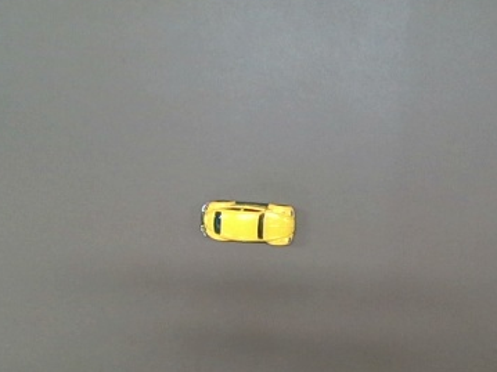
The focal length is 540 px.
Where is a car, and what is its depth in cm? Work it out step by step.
Pixel: (227, 219)
Endpoints: (201, 219), (293, 225)
Size in the image = √((293 - 201)² + (225 - 219)²) = 92 px
Physical size ≈ 10.8 cm
Distance from the camera = focal length × physical size / size in the image = 540 × 10.8 / 92 = 63.4 cm
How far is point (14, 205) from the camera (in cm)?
64.5
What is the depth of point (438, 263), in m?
0.65
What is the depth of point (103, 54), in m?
0.61
